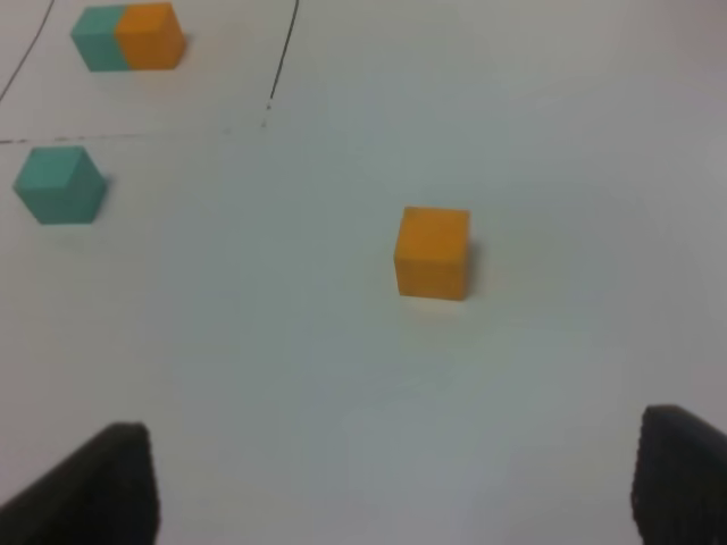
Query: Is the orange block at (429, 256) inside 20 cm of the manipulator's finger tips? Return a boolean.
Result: False
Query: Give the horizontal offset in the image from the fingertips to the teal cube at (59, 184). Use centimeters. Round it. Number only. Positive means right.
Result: -20
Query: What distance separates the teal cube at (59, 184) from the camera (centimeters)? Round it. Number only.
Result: 47
